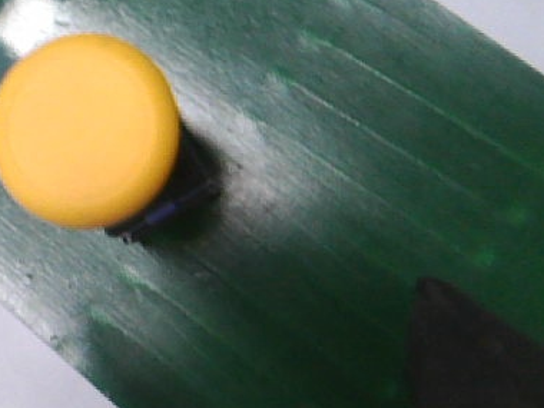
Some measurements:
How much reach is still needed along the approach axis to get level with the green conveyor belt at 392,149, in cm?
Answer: 9.3
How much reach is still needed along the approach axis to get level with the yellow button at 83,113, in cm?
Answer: 2.5
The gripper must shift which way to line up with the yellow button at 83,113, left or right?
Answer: left
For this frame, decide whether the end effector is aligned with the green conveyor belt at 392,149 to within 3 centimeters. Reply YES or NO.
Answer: NO
